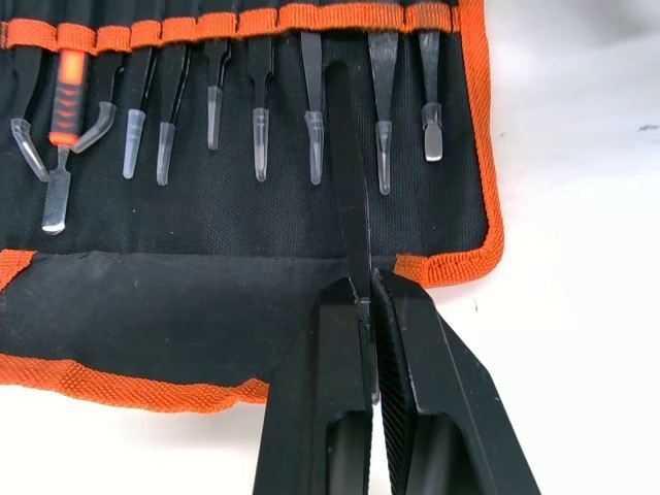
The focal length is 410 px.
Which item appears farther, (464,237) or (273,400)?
(464,237)

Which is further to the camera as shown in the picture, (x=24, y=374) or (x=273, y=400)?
(x=24, y=374)

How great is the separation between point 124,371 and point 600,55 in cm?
19.7

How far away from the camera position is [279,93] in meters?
0.148

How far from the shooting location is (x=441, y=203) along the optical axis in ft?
0.442

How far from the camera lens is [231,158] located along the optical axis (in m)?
0.146

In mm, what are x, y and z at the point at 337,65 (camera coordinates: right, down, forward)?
(4, -65, 146)

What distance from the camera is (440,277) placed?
0.418 ft

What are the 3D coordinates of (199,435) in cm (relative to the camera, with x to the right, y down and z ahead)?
(-3.9, 5.8, 12.3)

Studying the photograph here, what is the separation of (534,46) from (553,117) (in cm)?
2.9

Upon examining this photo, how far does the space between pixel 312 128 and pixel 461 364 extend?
0.100 m

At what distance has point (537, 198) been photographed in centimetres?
13.3

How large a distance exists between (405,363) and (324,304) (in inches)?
0.80

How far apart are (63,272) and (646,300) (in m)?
0.191

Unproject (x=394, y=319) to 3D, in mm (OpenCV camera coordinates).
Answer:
(12, 13, 75)

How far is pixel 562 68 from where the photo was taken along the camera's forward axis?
14.4 centimetres

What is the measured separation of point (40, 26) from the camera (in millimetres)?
160

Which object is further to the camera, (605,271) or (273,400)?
(605,271)

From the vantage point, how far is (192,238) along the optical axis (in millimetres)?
140

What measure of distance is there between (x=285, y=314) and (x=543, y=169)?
99mm

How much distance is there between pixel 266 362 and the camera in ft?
0.404
